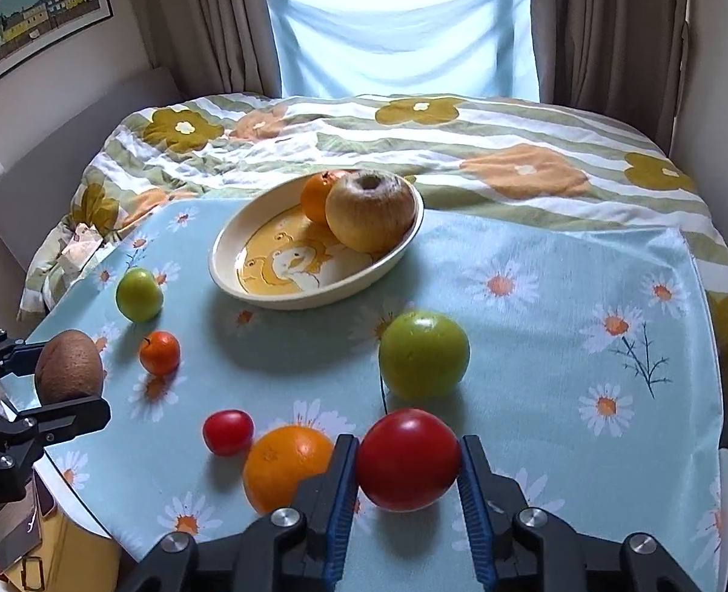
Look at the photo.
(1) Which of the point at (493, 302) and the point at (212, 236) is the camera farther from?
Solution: The point at (212, 236)
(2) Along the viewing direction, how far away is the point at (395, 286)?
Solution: 30.1 centimeters
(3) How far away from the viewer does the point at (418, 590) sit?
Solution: 14.6 centimeters
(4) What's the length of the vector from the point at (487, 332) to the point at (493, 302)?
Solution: 3.1 centimeters
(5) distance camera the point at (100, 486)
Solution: 21.7 centimeters
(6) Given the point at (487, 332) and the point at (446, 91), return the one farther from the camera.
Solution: The point at (446, 91)
